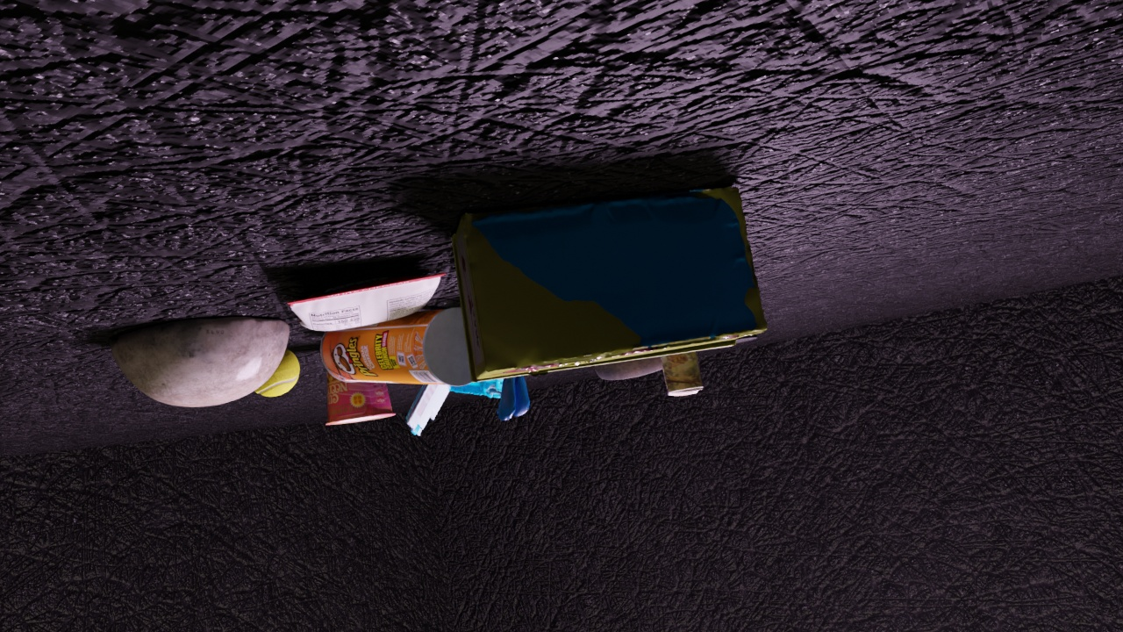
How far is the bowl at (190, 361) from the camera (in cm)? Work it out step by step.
Edges: (111, 353), (288, 344)
True span ≈ 19.0 cm
Apparent span = √((288 - 111)² + (353 - 344)²) = 177 px
Focal length ≈ 810 px
Depth = focal length · true span / apparent span = 810 · 19.0 / 177 = 86.9 cm
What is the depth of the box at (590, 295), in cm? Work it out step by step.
Edges: (462, 299), (753, 263)
True span ≈ 22.4 cm
Apparent span = √((753 - 462)² + (299 - 263)²) = 293 px
Depth = focal length · true span / apparent span = 810 · 22.4 / 293 = 61.9 cm
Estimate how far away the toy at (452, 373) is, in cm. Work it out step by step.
Edges: (432, 323), (522, 415)
True span ≈ 15.5 cm
Apparent span = √((522 - 432)² + (415 - 323)²) = 129 px
Depth = focal length · true span / apparent span = 810 · 15.5 / 129 = 97.3 cm
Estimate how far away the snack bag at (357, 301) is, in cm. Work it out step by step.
Edges: (288, 304), (445, 275)
True span ≈ 14.6 cm
Apparent span = √((445 - 288)² + (304 - 275)²) = 160 px
Depth = focal length · true span / apparent span = 810 · 14.6 / 160 = 73.9 cm
